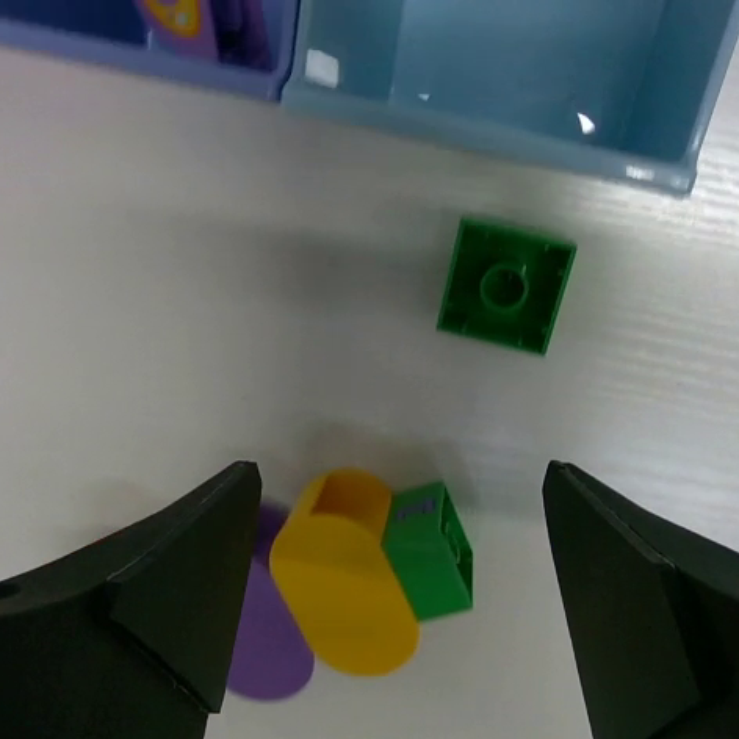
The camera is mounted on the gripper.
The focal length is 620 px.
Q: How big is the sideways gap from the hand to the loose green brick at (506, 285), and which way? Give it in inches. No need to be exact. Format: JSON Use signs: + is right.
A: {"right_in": 1}
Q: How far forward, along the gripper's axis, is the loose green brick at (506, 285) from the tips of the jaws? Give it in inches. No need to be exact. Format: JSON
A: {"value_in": 2}
